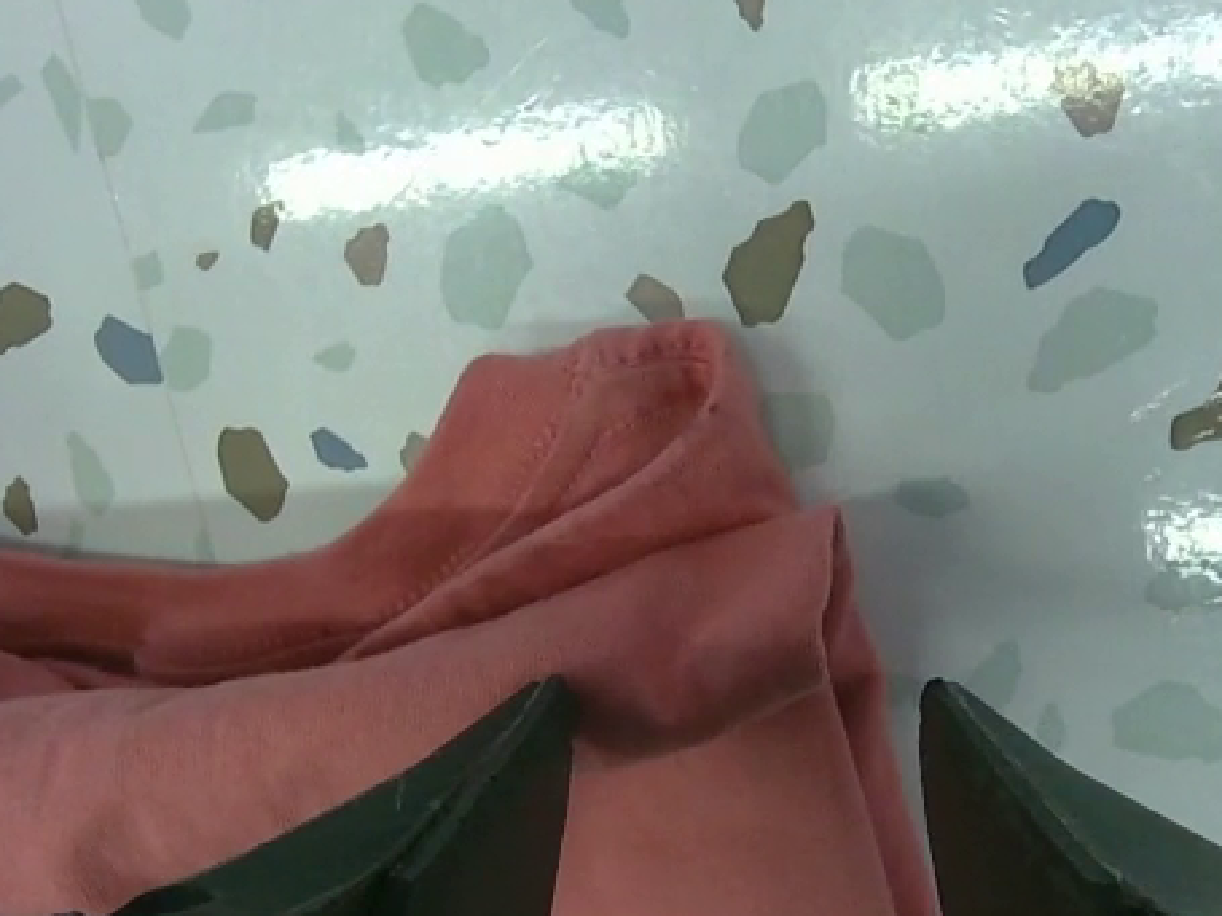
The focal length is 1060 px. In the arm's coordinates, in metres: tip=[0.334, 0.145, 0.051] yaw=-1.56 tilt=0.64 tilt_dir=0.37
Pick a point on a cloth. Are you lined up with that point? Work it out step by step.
Cloth: pixel (95, 726)
Going straight down, the gripper lands at: (753, 691)
Offset right in the picture ≈ -0.096 m
Offset up in the picture ≈ -0.006 m
Picture right, in the arm's axes = (cos(yaw), sin(yaw)) = (cos(-1.56), sin(-1.56)) = (0.011, -1.000)
Picture up, in the arm's axes = (-sin(yaw), cos(yaw)) = (1.000, 0.011)
Move = offset right × picture right + offset up × picture up = -0.096 × (0.011, -1.000) + (-0.006) × (1.000, 0.011) = (-0.007, 0.096) m
New position = tip + move = (0.334, 0.145) + (-0.007, 0.096) = (0.327, 0.241) m
Length of the move = √((-0.007)² + 0.096²) = 0.096 m
Lined up (within 0.02 m)? 0.096 ≥ 0.02, so no
